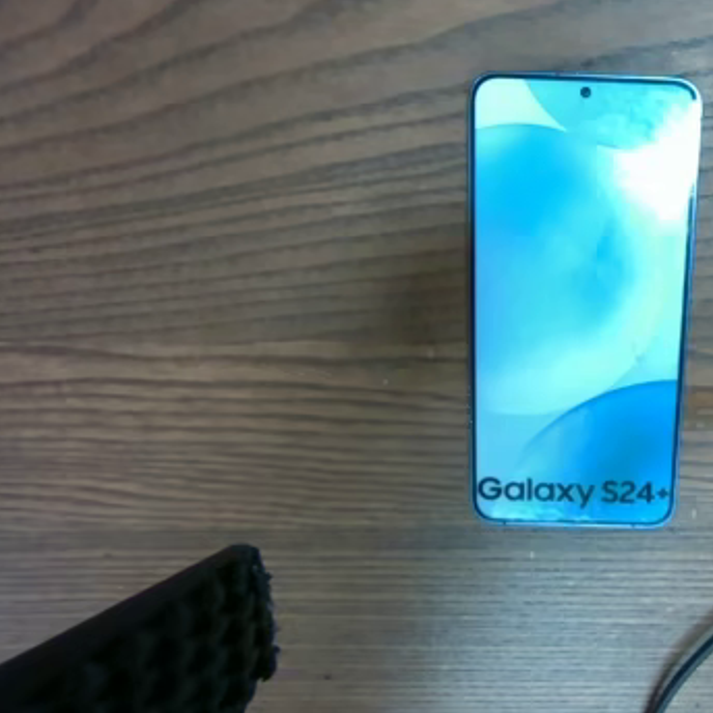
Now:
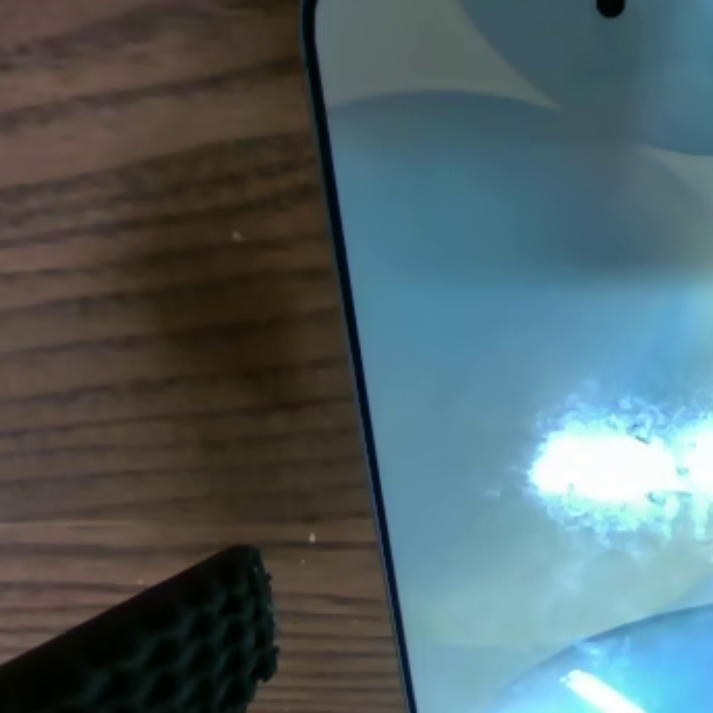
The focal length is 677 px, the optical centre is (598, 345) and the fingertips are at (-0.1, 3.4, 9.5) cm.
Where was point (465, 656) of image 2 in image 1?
[508, 420]
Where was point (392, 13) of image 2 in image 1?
[506, 95]
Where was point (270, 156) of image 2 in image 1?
[444, 152]
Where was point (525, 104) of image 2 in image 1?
[554, 130]
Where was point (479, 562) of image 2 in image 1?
[519, 359]
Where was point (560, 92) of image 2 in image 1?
[567, 125]
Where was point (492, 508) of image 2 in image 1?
[527, 327]
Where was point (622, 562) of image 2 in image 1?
[589, 360]
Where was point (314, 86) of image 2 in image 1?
[473, 120]
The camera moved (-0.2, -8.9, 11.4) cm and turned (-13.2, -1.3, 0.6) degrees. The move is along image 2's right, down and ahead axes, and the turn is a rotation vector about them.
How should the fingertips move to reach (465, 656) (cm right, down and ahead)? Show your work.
Match in image 1: (508, 420)
Lens distortion: small
With the camera's turn undone = (508, 420) rotated by (13.2, 1.3, -0.6) degrees = (524, 264)
Shift in y = 264 − 656 = -392 px
Pixels from centre = 264 − 345 = -81 px
Depth = (focal length × move down − pixels from centre × move ahead) ÷ shift = (677 × (-8.9) − (-81) × 11.4) ÷ (-392) = (-6025.3 − (-923.4)) ÷ (-392) = -5101.9 ÷ (-392) = 13.0 cm
Right of the camera = (x − centre x) × depth ÷ focal length = (465 − 598) × 13.0 ÷ 677 = -2.6 cm
Down from the camera = (y − centre y) × depth ÷ focal length = (656 − 345) × 13.0 ÷ 677 = 6.0 cm
From the fingertips = (right, down, depth) − fingertips = (-2.6, 6.0, 13.0) − (-0.1, 3.4, 9.5) = (-2.5, 2.6, 3.5) cm
Between the fingers? no
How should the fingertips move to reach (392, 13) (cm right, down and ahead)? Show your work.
Match in image 1: (506, 95)
Lens distortion: small
With the camera's turn undone = (506, 95) rotated by (13.2, 1.3, -0.6) degrees = (507, -100)
Shift in x = 507 − 392 = 115 px
Pixels from centre = 507 − 598 = -91 px
Depth = (focal length × move right − pixels from centre × move ahead) ÷ shift = (677 × (-0.2) − (-91) × 11.4) ÷ 115 = (-135.4 − (-1037.4)) ÷ 115 = 902 ÷ 115 = 7.8 cm
Right of the camera = (x − centre x) × depth ÷ focal length = (392 − 598) × 7.8 ÷ 677 = -2.4 cm
Down from the camera = (y − centre y) × depth ÷ focal length = (13 − 345) × 7.8 ÷ 677 = -3.8 cm
From the fingertips = (right, down, depth) − fingertips = (-2.4, -3.8, 7.8) − (-0.1, 3.4, 9.5) = (-2.3, -7.2, -1.7) cm
Between the fingers? no
